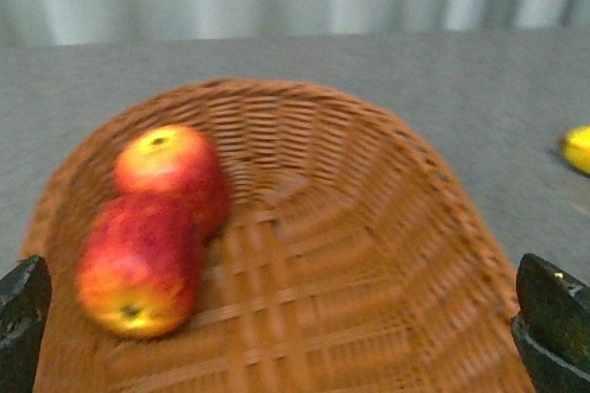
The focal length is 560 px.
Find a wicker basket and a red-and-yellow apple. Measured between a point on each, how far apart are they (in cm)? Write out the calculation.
Wicker basket: at (346, 342), depth ≈ 26.4 cm
Red-and-yellow apple: at (138, 268), depth ≈ 24.5 cm
Gap in the image plane ≈ 10.3 cm
Depth gap = 26.4 − 24.5 = 1.9 cm
Straight-line distance = √(gap in the image plane² + depth gap²) = √(10.3² + 1.9²) = 10.5 cm
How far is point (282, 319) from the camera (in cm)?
27.6
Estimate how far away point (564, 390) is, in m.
0.09
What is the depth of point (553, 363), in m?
0.09
